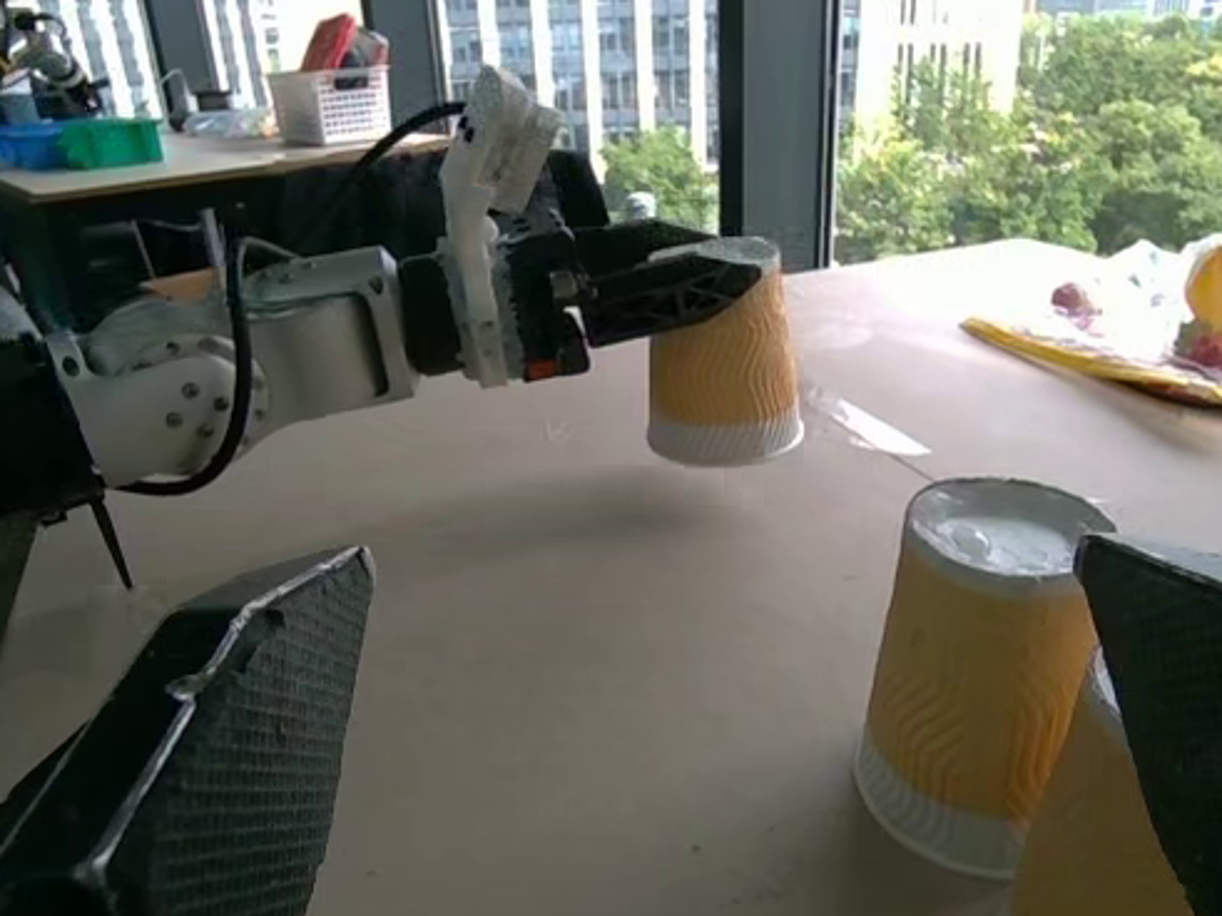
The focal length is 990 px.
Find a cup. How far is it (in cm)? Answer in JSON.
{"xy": [989, 638], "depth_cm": 23.7}
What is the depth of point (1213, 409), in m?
0.514
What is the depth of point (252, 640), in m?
0.075
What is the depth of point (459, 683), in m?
0.343
